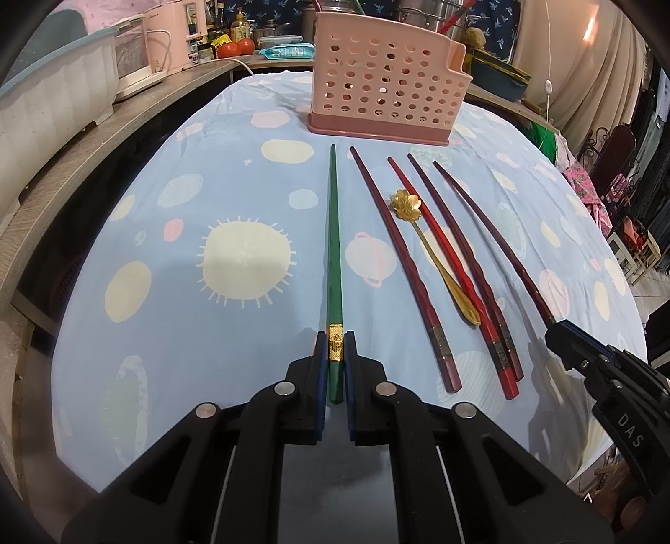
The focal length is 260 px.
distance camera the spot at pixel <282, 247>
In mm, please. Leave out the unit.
167
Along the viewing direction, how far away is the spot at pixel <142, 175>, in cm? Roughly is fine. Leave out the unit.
21
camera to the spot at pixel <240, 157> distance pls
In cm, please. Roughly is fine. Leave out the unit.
22
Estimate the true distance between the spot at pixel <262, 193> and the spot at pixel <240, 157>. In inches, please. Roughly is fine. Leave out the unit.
3
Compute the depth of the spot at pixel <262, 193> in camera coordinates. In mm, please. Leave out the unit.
196
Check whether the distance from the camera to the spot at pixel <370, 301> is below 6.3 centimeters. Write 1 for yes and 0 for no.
0
